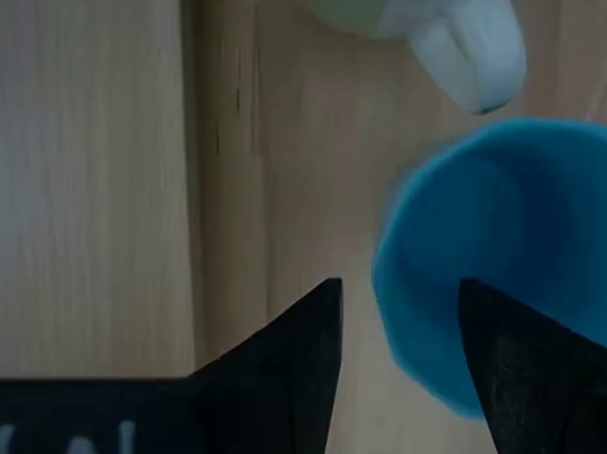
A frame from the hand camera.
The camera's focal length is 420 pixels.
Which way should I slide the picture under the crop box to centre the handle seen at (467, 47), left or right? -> left
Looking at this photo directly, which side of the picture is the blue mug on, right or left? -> right
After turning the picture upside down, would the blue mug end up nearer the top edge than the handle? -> yes
